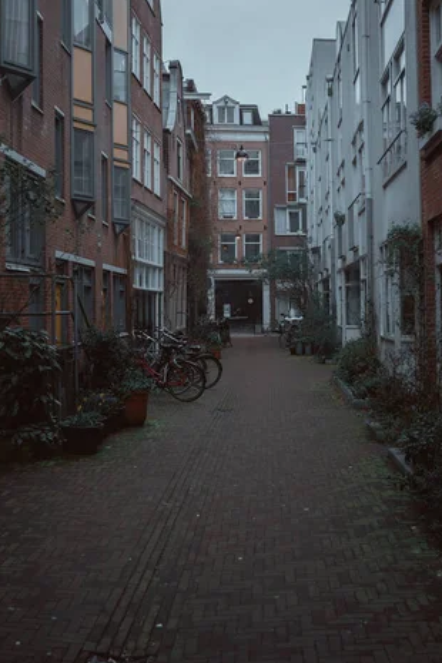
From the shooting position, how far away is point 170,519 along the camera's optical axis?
22.1 ft

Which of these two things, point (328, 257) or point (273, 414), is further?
point (328, 257)

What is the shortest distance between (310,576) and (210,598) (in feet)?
2.39

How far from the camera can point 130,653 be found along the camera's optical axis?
4211mm

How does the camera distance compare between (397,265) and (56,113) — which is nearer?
(397,265)

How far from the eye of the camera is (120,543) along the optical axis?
6.05m

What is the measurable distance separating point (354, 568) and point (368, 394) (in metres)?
8.37

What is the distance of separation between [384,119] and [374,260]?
3332mm

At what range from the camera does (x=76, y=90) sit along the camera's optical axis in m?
16.3

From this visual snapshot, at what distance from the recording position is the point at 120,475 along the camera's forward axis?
8470mm

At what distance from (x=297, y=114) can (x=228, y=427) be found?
43.8 metres

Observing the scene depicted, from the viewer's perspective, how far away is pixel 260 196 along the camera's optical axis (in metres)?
52.9

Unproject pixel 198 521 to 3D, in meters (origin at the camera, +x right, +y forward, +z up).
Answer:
(-0.19, 6.71, -1.60)

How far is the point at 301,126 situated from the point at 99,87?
35239mm

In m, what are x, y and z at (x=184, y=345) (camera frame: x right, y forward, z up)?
(-0.78, 16.79, -0.30)

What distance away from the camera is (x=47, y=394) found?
9212 millimetres

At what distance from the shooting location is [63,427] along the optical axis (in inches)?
377

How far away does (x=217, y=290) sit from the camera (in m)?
55.6

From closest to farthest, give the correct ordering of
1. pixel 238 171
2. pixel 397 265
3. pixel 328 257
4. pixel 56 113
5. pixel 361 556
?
pixel 361 556
pixel 397 265
pixel 56 113
pixel 328 257
pixel 238 171

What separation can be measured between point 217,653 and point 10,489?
4148mm

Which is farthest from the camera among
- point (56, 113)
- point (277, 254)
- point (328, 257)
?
point (277, 254)

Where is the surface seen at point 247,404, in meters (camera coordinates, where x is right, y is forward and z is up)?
(0.49, 14.84, -1.36)

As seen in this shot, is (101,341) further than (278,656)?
Yes
